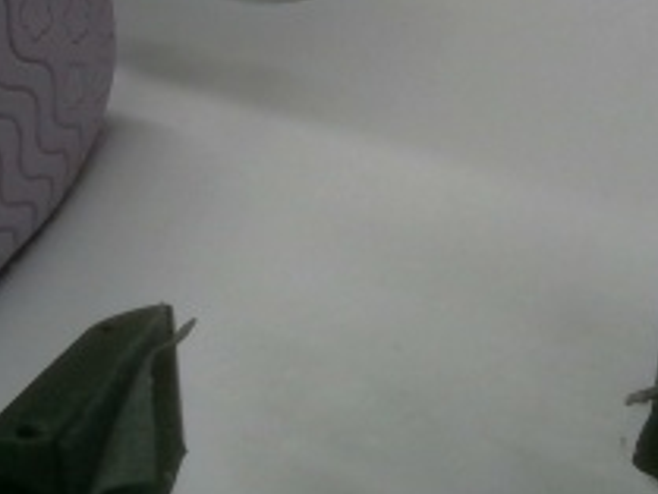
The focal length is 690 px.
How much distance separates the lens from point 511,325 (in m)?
0.144

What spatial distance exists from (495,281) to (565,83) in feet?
0.235

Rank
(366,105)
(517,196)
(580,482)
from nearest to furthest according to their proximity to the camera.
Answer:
(580,482) < (517,196) < (366,105)

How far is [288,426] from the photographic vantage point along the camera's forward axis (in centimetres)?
13.4

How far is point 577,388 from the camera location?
133mm

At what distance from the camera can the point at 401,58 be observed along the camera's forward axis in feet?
0.668

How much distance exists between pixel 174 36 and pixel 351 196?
9.0cm

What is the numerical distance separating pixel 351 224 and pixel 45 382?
0.328 ft

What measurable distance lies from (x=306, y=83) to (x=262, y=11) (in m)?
0.041

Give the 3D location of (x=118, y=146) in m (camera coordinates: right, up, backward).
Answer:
(-0.057, 0.027, -0.190)

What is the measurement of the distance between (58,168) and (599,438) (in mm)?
136

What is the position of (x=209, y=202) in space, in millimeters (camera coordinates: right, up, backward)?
(-30, 11, -174)

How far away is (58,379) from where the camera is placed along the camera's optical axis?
7.5cm

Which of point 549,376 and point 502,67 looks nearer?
point 549,376

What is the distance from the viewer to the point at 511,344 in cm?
14.1

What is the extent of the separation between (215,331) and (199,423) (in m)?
0.022

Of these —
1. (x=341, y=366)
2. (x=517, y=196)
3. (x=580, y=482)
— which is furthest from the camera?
(x=517, y=196)

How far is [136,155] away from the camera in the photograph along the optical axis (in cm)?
18.7

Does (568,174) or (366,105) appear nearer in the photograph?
(568,174)

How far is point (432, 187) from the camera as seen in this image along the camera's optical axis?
0.171 metres

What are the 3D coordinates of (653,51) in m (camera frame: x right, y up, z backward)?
(0.092, 0.055, -0.196)

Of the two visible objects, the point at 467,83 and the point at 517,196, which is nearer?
the point at 517,196

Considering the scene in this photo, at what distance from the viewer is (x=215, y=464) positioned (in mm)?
130
